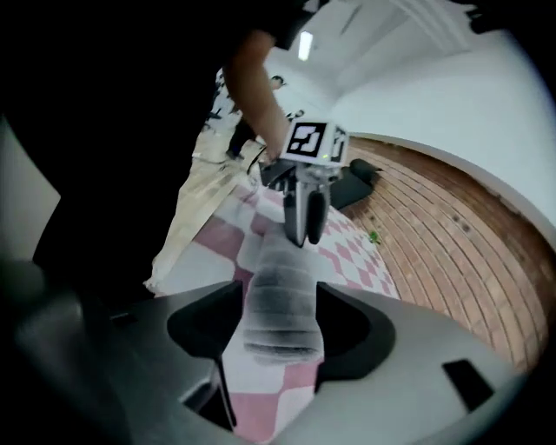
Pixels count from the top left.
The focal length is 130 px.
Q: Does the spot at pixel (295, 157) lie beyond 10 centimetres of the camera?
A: yes
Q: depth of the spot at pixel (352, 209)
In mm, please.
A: 1039
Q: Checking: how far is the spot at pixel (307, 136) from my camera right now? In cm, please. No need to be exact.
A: 15
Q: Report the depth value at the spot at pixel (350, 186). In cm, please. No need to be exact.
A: 97
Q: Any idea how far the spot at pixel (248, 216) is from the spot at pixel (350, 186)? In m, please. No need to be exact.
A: 1.00
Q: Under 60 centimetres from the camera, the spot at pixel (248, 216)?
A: yes
